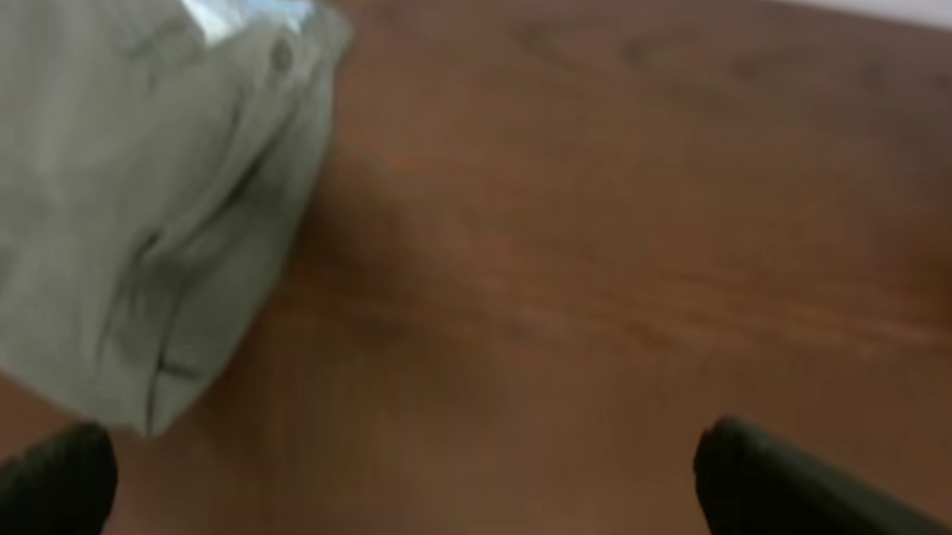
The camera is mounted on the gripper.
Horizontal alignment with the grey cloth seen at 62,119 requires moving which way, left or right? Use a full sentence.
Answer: Compared with the jaws, the grey cloth seen at 62,119 is off to the left.
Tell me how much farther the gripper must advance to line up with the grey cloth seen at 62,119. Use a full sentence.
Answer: Along the tool axis, the grey cloth seen at 62,119 sits beyond the tool tip by 25.7 centimetres.
